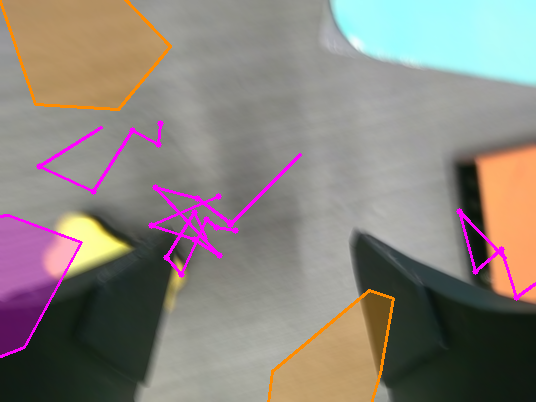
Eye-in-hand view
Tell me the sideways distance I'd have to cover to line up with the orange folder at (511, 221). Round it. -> Right: 15 cm.
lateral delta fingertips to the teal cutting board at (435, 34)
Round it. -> Right: 11 cm.
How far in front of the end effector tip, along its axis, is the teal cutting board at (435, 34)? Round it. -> About 13 cm.
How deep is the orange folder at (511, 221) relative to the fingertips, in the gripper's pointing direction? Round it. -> About 4 cm.
